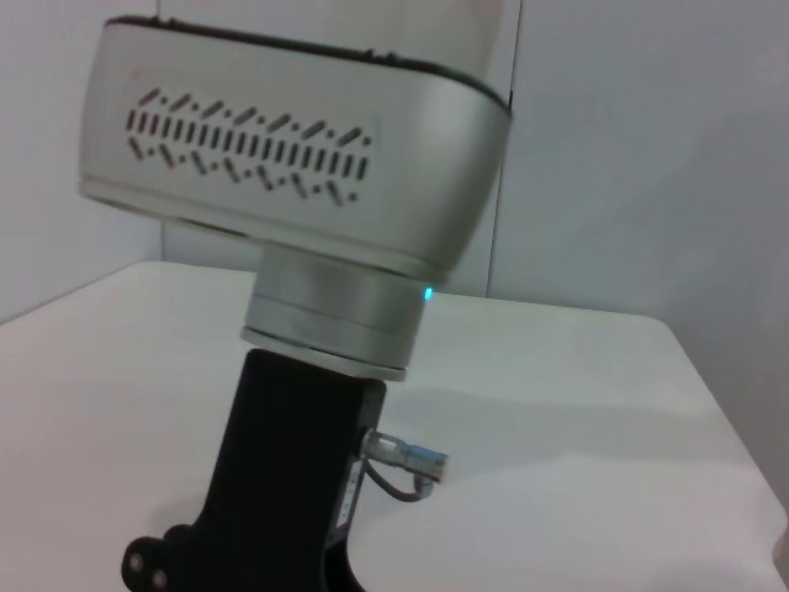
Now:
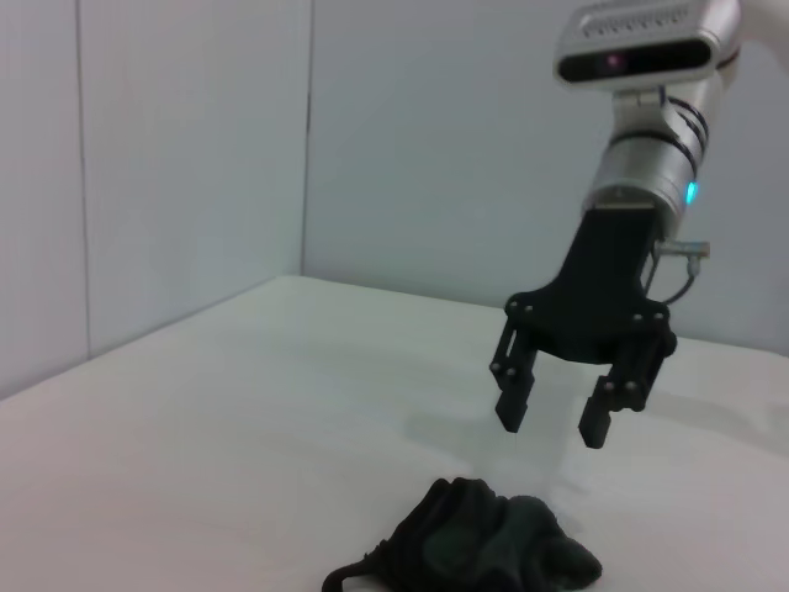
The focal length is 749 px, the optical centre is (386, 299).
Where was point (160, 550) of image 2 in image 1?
out of view
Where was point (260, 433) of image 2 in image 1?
[113, 439]
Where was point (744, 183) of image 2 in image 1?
[614, 149]
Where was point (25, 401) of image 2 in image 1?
out of view
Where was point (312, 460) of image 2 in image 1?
[173, 466]
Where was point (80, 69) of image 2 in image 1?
out of view
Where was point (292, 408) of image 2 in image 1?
[152, 408]
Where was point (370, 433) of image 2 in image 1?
hidden
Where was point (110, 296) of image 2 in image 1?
out of view
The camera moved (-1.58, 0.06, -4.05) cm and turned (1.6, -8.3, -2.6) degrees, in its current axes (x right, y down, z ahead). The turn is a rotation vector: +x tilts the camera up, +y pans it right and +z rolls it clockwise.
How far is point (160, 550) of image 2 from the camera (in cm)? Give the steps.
Same point in image 1: out of view, so can't triangulate
Estimated depth ≈ 39.1 cm
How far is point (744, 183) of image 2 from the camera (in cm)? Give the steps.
Same point in image 1: (614, 149)
Lens distortion: small
Corrected for the turn = (614, 149) rotated by (-1.6, 8.3, 2.6) degrees = (744, 176)
Disparity in y = 176 - 183 = -7 px, too small to triangulate
Estimated depth ≈ 80.3 cm
